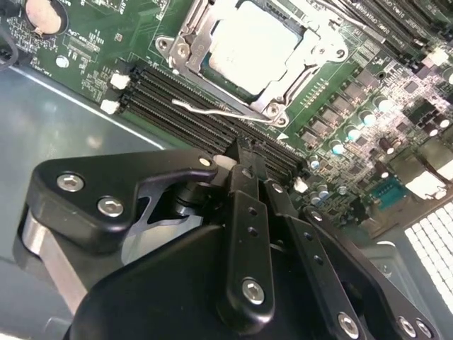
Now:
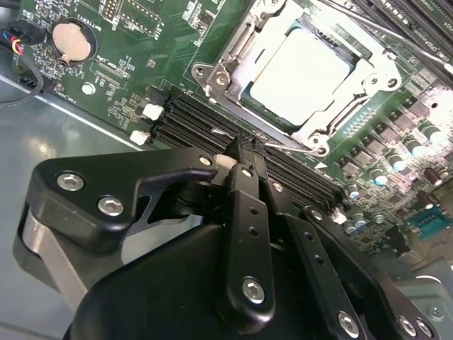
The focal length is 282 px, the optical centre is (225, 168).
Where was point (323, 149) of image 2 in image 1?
[283, 120]
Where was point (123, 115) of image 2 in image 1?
[96, 88]
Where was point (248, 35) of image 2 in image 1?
[203, 7]
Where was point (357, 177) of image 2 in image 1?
[317, 148]
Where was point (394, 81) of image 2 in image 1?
[342, 52]
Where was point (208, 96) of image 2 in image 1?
[171, 68]
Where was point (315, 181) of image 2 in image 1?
[279, 152]
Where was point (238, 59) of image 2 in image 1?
[195, 30]
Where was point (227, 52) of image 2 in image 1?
[185, 24]
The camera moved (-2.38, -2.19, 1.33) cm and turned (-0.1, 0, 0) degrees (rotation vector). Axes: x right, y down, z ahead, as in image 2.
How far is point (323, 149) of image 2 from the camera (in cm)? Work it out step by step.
Match in image 1: (283, 120)
Lens distortion: small
Without the rotation = (283, 120) rotated by (0.1, 0, 0) degrees = (283, 119)
Disparity in x = 283 − 323 = -40 px
Pixels from centre = 283 − 225 = 58 px
Depth = (focal length × move right − pixels from centre × move ahead) / disparity = (282 × (-2.38) − 58 × 1.33) / (-40) = (-671.16 − 77.14) / (-40) = -748.3 / (-40) = 18.7 cm
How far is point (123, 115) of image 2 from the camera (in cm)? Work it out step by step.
Match in image 1: (96, 88)
Lens distortion: small
Without the rotation = (96, 88) rotated by (0.1, 0, 0) degrees = (96, 87)
Disparity in y = 87 − 115 = -28 px
Pixels from centre = 87 − 168 = -81 px
Depth = (focal length × move down − pixels from centre × move ahead) / disparity = (282 × (-2.19) − (-81) × 1.33) / (-28) = (-617.58 − (-107.73)) / (-28) = -509.85 / (-28) = 18.2 cm
